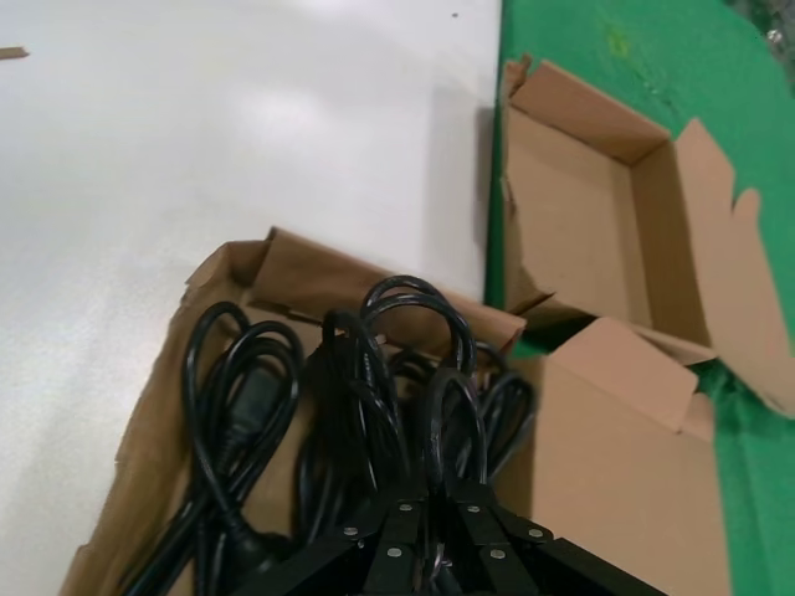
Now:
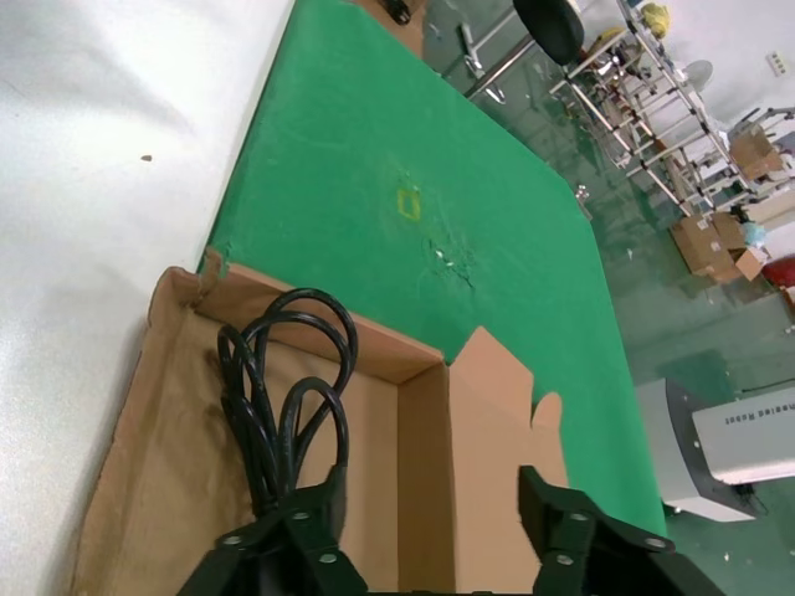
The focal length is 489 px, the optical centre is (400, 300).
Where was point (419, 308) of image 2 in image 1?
hidden
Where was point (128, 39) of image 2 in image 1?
out of view
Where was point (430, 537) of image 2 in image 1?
[669, 245]
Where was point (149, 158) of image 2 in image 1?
[456, 15]
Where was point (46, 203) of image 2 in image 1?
[416, 41]
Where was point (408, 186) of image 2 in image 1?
[615, 32]
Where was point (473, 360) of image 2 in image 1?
[690, 142]
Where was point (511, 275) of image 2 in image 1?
[705, 104]
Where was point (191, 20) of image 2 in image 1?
out of view
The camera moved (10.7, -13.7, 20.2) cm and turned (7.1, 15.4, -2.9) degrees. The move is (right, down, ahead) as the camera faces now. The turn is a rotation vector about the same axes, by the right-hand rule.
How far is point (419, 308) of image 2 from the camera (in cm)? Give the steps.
Same point in image 1: hidden, so can't triangulate
Depth ≈ 45.7 cm
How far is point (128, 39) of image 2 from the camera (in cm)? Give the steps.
Same point in image 1: out of view, so can't triangulate
Depth ≈ 37.5 cm
